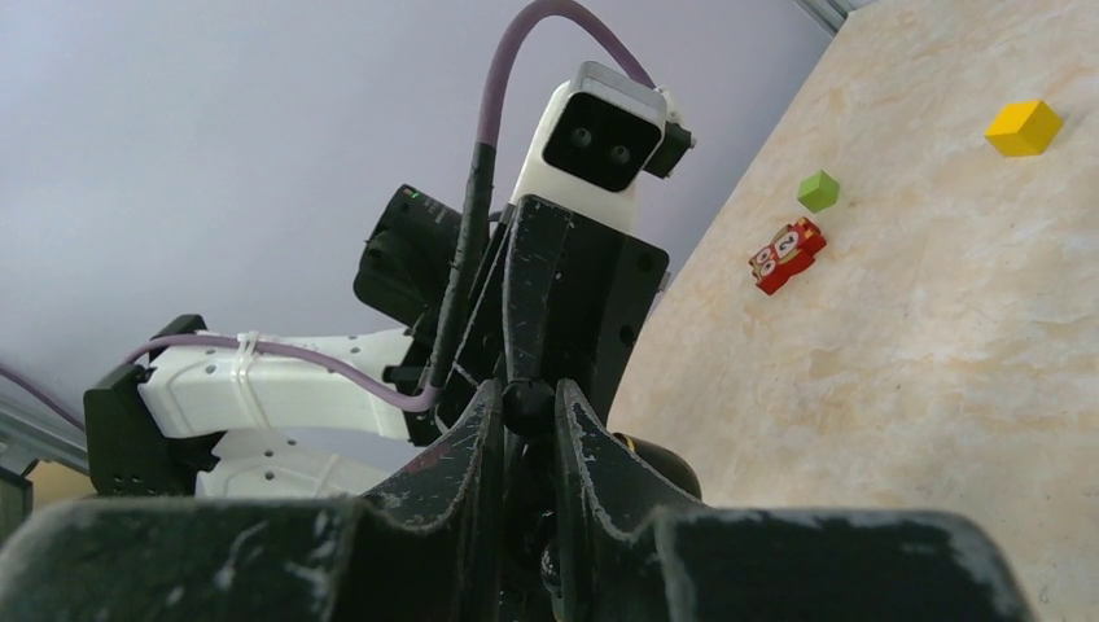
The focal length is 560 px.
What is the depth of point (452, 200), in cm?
72.2
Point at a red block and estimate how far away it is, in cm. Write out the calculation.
Location: (787, 254)
Edges: (756, 284), (816, 227)
Span in the image = √((816 − 756)² + (284 − 227)²) = 83 px
Physical span ≈ 7.3 cm
Depth = focal length × physical span ÷ span in the image = 560 × 7.3 ÷ 83 = 49.3 cm
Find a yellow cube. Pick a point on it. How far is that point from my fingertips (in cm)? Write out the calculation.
Where the fingertips would meet: pixel (534, 392), depth ≈ 14.9 cm
Yellow cube: pixel (1023, 127), depth ≈ 35.8 cm
Ahead = object depth − fingertip depth = 35.8 − 14.9 = 20.9 cm
Right of the fingertips ≈ 31.0 cm
Down from the fingertips ≈ -14.2 cm
Total distance = √(ahead² + right² + down²) = √(20.9² + 31.0² + (-14.2)²) = 40.0 cm
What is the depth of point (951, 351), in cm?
34.0
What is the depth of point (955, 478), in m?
0.297
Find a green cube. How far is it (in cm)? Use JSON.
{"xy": [819, 191], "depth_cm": 52.7}
